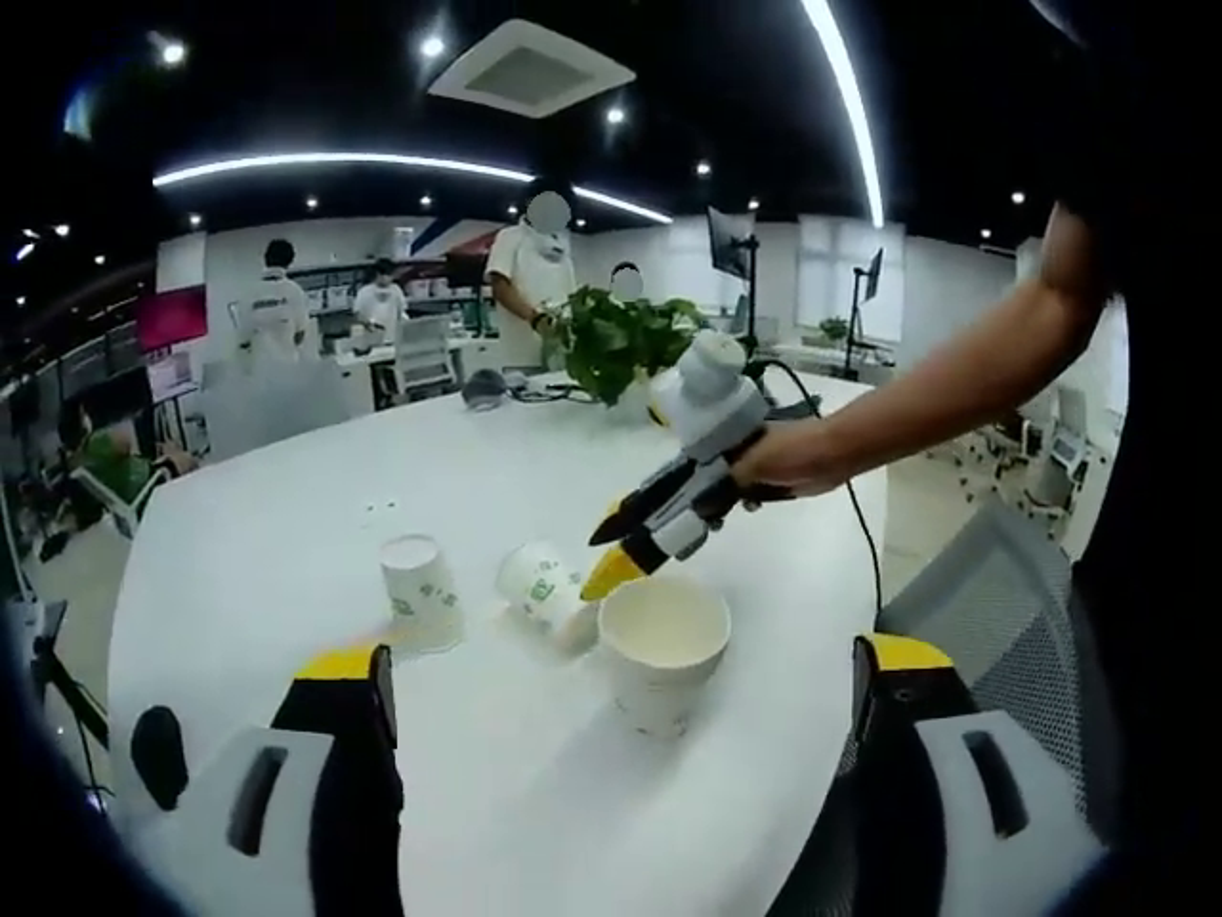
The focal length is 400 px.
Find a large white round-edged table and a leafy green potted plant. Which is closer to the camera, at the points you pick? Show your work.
Large white round-edged table: pixel (287, 554), depth: about 38.0 cm
Leafy green potted plant: pixel (615, 341), depth: about 77.8 cm
Comparison: 38.0 < 77.8
Answer: large white round-edged table
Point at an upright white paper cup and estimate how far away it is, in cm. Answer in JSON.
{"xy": [663, 650], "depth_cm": 19.7}
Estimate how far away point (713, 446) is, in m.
0.266
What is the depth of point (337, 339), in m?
3.830
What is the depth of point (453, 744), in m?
0.211
